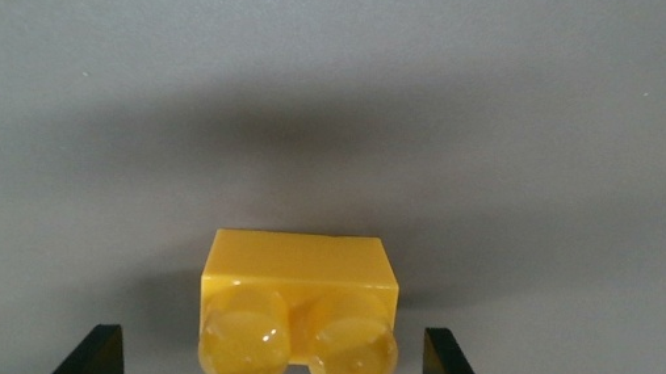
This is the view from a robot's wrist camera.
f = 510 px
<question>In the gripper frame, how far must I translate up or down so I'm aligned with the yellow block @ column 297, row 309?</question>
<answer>Up: 0.010 m.</answer>
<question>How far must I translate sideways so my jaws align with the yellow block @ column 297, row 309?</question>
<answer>Right: 0.007 m.</answer>
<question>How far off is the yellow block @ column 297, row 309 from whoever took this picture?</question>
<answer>About 0.163 m.</answer>
